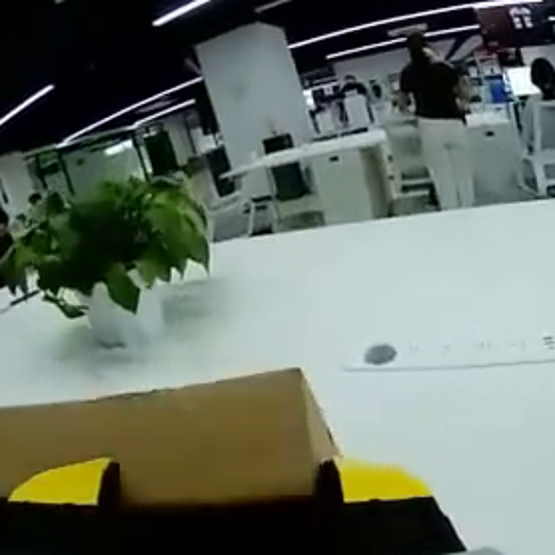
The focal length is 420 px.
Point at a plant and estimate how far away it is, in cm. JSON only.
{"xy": [112, 252], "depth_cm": 64.3}
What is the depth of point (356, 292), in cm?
64.9
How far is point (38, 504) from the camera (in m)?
0.08
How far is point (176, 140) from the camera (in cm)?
557.3
